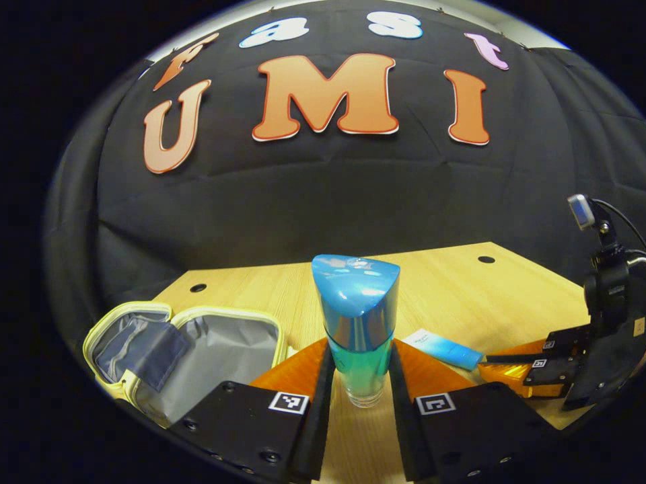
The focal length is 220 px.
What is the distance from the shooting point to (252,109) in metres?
0.472

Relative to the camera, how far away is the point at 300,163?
0.559 meters

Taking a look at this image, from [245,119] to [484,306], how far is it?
79.7 cm

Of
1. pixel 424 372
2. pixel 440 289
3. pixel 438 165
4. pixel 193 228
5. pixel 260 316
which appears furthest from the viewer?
pixel 193 228

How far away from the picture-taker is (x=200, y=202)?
599 mm

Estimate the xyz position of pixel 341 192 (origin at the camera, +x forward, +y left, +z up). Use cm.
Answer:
(60.0, -5.0, 16.1)

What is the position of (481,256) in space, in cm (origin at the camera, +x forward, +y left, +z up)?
(56.9, -51.7, -5.4)

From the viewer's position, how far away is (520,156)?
0.495 m

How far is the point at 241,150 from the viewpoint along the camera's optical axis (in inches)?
20.96

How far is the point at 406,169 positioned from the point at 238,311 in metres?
0.586

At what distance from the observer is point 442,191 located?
59.2 cm

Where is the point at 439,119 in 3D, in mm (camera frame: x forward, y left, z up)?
(479, -325, 428)

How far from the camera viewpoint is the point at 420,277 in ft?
1.700

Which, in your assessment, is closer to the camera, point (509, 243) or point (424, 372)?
point (424, 372)

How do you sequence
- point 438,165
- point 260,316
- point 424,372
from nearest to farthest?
point 424,372, point 260,316, point 438,165

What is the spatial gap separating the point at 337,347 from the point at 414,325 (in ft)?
1.027

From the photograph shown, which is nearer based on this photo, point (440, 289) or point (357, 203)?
point (440, 289)

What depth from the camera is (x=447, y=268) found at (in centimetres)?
53.5

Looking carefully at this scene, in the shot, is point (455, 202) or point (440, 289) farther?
point (455, 202)

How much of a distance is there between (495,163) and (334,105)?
58.5 centimetres

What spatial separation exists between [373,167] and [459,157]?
0.293 m

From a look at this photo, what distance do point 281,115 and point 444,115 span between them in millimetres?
478

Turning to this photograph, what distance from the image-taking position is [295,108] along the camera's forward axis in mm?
479
